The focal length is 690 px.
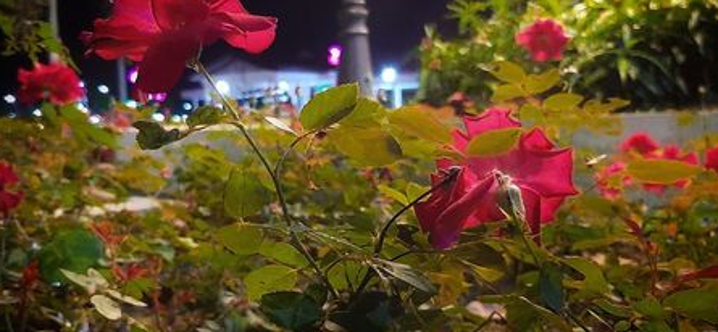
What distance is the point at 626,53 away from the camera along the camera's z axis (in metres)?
3.95

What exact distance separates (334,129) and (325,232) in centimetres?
13

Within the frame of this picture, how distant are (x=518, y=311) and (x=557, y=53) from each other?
2.42 meters

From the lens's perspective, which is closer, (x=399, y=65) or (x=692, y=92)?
(x=692, y=92)

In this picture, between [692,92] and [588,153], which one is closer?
[588,153]

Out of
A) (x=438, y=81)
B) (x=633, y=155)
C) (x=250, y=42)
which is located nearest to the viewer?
(x=250, y=42)

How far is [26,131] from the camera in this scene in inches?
51.9

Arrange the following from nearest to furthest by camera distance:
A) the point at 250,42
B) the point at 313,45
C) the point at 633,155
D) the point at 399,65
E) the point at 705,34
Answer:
the point at 250,42 < the point at 633,155 < the point at 705,34 < the point at 399,65 < the point at 313,45

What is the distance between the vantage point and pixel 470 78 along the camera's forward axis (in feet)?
14.7

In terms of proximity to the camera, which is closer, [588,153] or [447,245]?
[447,245]

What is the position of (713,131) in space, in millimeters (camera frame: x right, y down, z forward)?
(1418, -139, 2774)

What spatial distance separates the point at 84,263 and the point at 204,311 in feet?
1.86

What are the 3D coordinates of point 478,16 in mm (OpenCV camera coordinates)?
(950, -1188, 5477)

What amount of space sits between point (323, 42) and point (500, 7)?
6.72 meters

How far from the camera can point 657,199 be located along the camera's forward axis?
2.75 m

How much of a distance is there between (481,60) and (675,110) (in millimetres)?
1354

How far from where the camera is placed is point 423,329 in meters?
0.68

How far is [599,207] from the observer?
1079 millimetres

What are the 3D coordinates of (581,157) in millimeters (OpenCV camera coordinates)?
(544, -22, 1691)

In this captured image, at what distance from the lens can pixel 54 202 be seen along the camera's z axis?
193cm

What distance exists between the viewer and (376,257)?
0.66 metres

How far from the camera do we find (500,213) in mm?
657

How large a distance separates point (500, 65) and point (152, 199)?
196 cm
